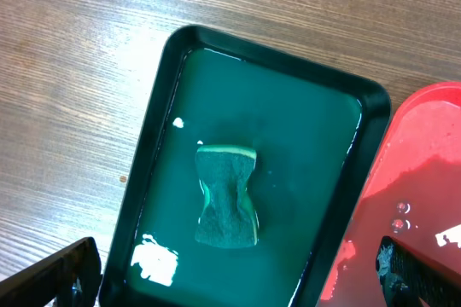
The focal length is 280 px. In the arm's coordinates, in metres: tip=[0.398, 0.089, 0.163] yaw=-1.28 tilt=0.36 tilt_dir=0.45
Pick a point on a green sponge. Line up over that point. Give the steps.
Green sponge: pixel (226, 230)
Going straight down, the gripper lands at: (249, 177)
Error right in the image: about -0.019 m
Error up in the image: about -0.047 m
Image right, in the arm's axes = (cos(yaw), sin(yaw)) = (cos(-1.28), sin(-1.28)) = (0.287, -0.958)
Image up, in the arm's axes = (-sin(yaw), cos(yaw)) = (0.958, 0.287)
Move = error right * image right + error up * image up = -0.019 * (0.287, -0.958) + (-0.047) * (0.958, 0.287) = (-0.050, 0.005) m
New position = tip + move = (0.398, 0.089) + (-0.050, 0.005) = (0.348, 0.094) m
Length of the move = sqrt((-0.050)^2 + 0.005^2) = 0.050 m
Lined up before moving (within 0.02 m)? 0.050 >= 0.02, so no
